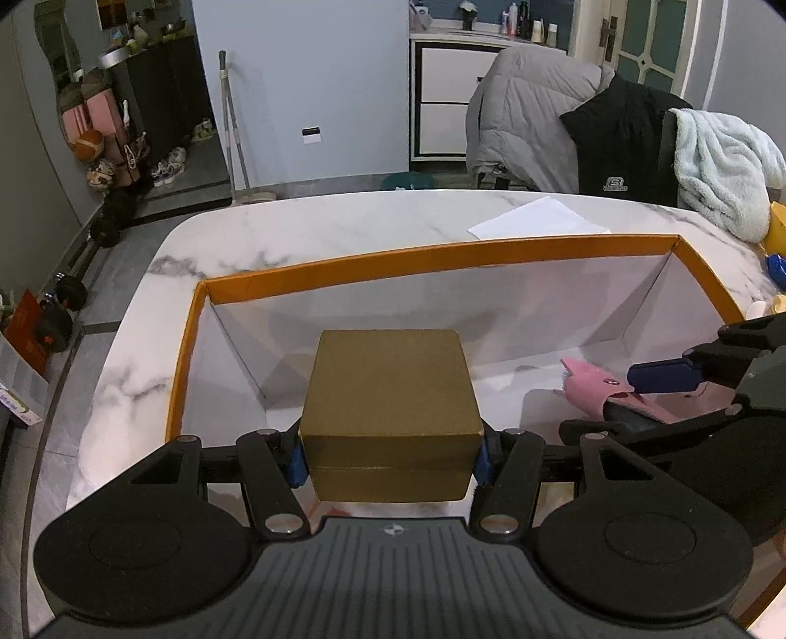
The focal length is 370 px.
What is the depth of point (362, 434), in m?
0.10
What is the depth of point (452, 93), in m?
1.45
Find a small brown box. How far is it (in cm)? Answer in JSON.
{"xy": [391, 426], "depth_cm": 10.7}
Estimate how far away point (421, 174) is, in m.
1.72
